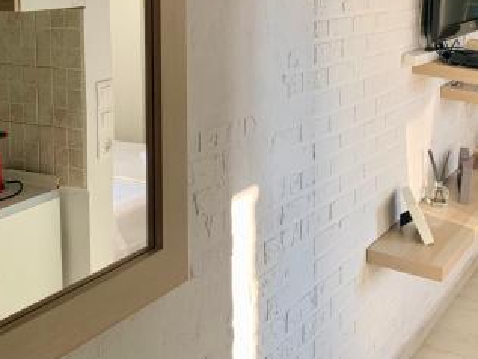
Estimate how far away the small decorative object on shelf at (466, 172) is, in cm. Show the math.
Opposite edges: (466, 146), (465, 203)
Actual size: about 22.3 cm
Apparent size = sqrt((466 - 465)^2 + (203 - 146)^2) = 57 px
Focal length: about 810 px
Depth = focal length * actual size / apparent size = 810 * 22.3 / 57 = 316.9 cm
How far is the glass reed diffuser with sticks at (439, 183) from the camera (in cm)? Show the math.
Opposite edges: (432, 150), (432, 203)
Actual size: about 20.4 cm
Apparent size = 203 - 150 = 53 px
Depth = focal length * actual size / apparent size = 810 * 20.4 / 53 = 311.8 cm
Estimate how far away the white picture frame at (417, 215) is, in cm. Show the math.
Opposite edges: (403, 186), (431, 244)
Actual size: about 21.7 cm
Apparent size = sqrt((431 - 403)^2 + (244 - 186)^2) = 64 px
Depth = focal length * actual size / apparent size = 810 * 21.7 / 64 = 274.6 cm
